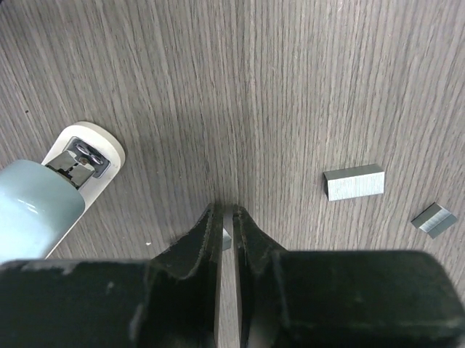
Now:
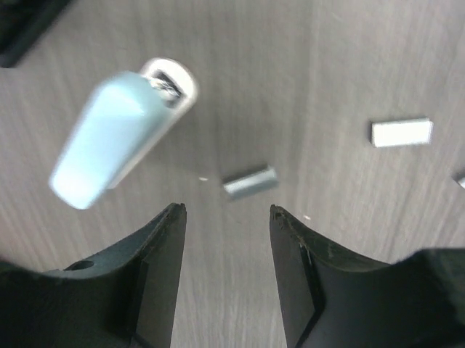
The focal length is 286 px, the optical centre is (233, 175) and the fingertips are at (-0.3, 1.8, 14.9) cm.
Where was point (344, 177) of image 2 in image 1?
[301, 229]
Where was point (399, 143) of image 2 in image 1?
[354, 193]
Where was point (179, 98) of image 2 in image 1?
[102, 165]
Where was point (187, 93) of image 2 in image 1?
[109, 159]
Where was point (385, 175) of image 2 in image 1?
[343, 223]
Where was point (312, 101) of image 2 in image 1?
[260, 157]
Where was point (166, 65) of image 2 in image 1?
[81, 133]
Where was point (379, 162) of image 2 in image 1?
[336, 212]
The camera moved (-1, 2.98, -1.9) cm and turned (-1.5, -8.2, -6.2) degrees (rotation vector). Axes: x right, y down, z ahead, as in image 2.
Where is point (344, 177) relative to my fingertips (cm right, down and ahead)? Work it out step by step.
In image 1: (301, 229)
Lens distortion: small
With the camera's turn undone = (301, 229) rotated by (1.5, 8.2, 6.2) degrees = (339, 233)
Disparity in y = 233 − 177 = 56 px
Pixels from centre = 233 − 175 = 58 px
Depth = (focal length × move down − pixels from centre × move ahead) ÷ disparity = (286 × 2.98 − 58 × (-1.9)) ÷ 56 = (852.28 − (-110.2)) ÷ 56 = 962.48 ÷ 56 = 17.2 cm
Right of the camera = (x − centre x) × depth ÷ focal length = (344 − 233) × 17.2 ÷ 286 = 6.7 cm
Down from the camera = (y − centre y) × depth ÷ focal length = (177 − 175) × 17.2 ÷ 286 = 0.1 cm
Offset = (right, down, depth) − fingertips = (6.7, 0.1, 17.2) − (-0.3, 1.8, 14.9) = (7.0, -1.7, 2.3) cm
Would the fingertips close on that exact spot? no
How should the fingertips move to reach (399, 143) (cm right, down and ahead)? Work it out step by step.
In image 1: (354, 193)
Lens distortion: small
With the camera's turn undone = (354, 193) rotated by (1.5, 8.2, 6.2) degrees = (403, 203)
Disparity in y = 203 − 143 = 60 px
Pixels from centre = 203 − 175 = 28 px
Depth = (focal length × move down − pixels from centre × move ahead) ÷ disparity = (286 × 2.98 − 28 × (-1.9)) ÷ 60 = (852.28 − (-53.2)) ÷ 60 = 905.48 ÷ 60 = 15.1 cm
Right of the camera = (x − centre x) × depth ÷ focal length = (399 − 233) × 15.1 ÷ 286 = 8.8 cm
Down from the camera = (y − centre y) × depth ÷ focal length = (143 − 175) × 15.1 ÷ 286 = -1.7 cm
Offset = (right, down, depth) − fingertips = (8.8, -1.7, 15.1) − (-0.3, 1.8, 14.9) = (9.1, -3.5, 0.2) cm
Would the fingertips close on that exact spot? no
